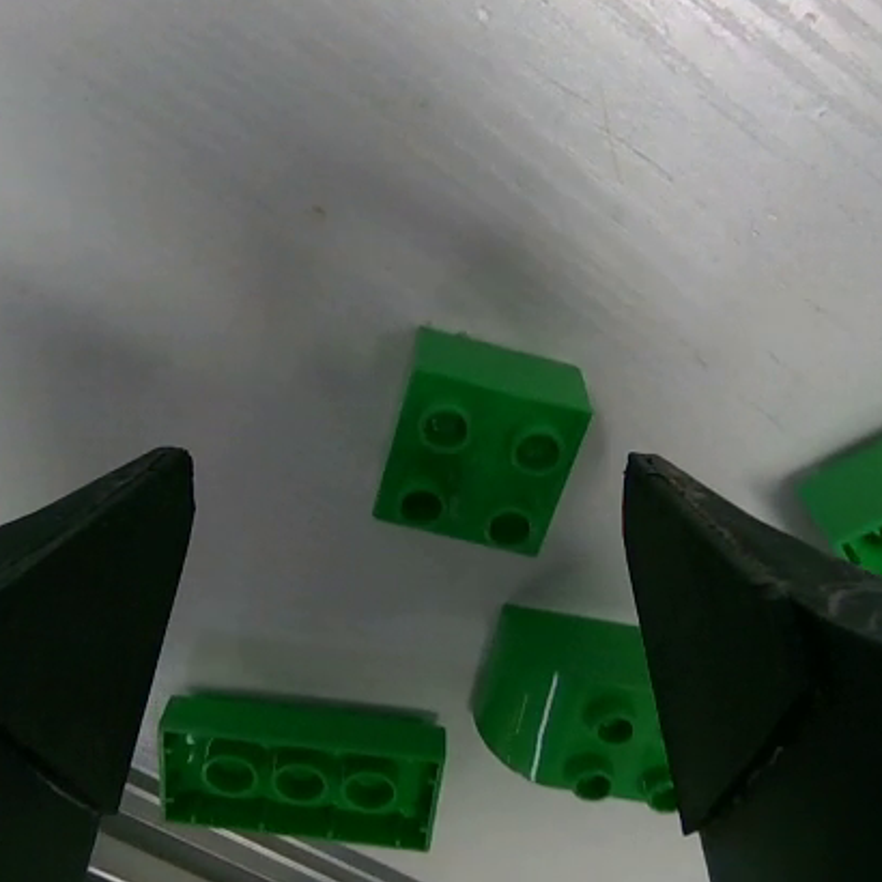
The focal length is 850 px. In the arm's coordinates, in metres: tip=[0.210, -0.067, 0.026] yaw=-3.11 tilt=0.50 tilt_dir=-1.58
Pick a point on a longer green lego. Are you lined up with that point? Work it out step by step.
Longer green lego: pixel (562, 700)
Going straight down, the gripper lands at: (403, 470)
Gap right in the picture ~ 0.031 m
Gap up in the picture ~ -0.052 m
Picture right, in the arm's axes = (cos(yaw), sin(yaw)) = (cos(-3.11), sin(-3.11)) = (-1.000, -0.032)
Picture up, in the arm's axes = (-sin(yaw), cos(yaw)) = (0.032, -1.000)
Move = gap right * picture right + gap up * picture up = 0.031 * (-1.000, -0.032) + (-0.052) * (0.032, -1.000) = (-0.033, 0.051) m
Target = tip + move = (0.210, -0.067) + (-0.033, 0.051) = (0.177, -0.016) m
Distance to move = sqrt((-0.033)**2 + 0.051**2) = 0.061 m
Lined up (within 0.02 m)? 0.061 >= 0.02, so no
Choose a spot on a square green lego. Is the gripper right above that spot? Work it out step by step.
Square green lego: pixel (495, 420)
Going straight down, the gripper lands at: (403, 470)
Gap right in the picture ~ 0.016 m
Gap up in the picture ~ 0.011 m
Picture right, in the arm's axes = (cos(yaw), sin(yaw)) = (cos(-3.11), sin(-3.11)) = (-1.000, -0.032)
Picture up, in the arm's axes = (-sin(yaw), cos(yaw)) = (0.032, -1.000)
Move = gap right * picture right + gap up * picture up = 0.016 * (-1.000, -0.032) + 0.011 * (0.032, -1.000) = (-0.016, -0.012) m
Target = tip + move = (0.210, -0.067) + (-0.016, -0.012) = (0.194, -0.079) m
Distance to move = sqrt((-0.016)**2 + (-0.012)**2) = 0.02000 m
Lined up (within 0.02 m)? 0.02000 >= 0.02, so no
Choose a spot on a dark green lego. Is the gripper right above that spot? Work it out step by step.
Dark green lego: pixel (347, 775)
Going straight down, the gripper lands at: (403, 470)
Gap right in the picture ~ -0.014 m
Gap up in the picture ~ -0.084 m
Picture right, in the arm's axes = (cos(yaw), sin(yaw)) = (cos(-3.11), sin(-3.11)) = (-1.000, -0.032)
Picture up, in the arm's axes = (-sin(yaw), cos(yaw)) = (0.032, -1.000)
Move = gap right * picture right + gap up * picture up = -0.014 * (-1.000, -0.032) + (-0.084) * (0.032, -1.000) = (0.011, 0.084) m
Target = tip + move = (0.210, -0.067) + (0.011, 0.084) = (0.221, 0.017) m
Distance to move = sqrt(0.011**2 + 0.084**2) = 0.085 m
Lined up (within 0.02 m)? 0.085 >= 0.02, so no
